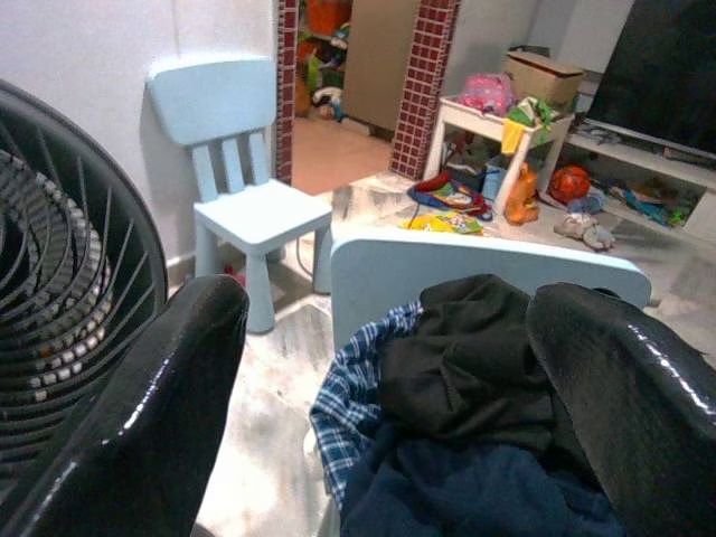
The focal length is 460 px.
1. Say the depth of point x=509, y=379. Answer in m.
0.318 meters
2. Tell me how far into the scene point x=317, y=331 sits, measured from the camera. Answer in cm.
130.1 centimeters
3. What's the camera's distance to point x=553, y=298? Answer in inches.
3.7 inches
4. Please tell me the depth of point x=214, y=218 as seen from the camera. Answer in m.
1.191 meters
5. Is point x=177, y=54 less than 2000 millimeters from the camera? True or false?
true
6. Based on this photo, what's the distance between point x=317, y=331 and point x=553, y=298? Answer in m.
1.232 meters
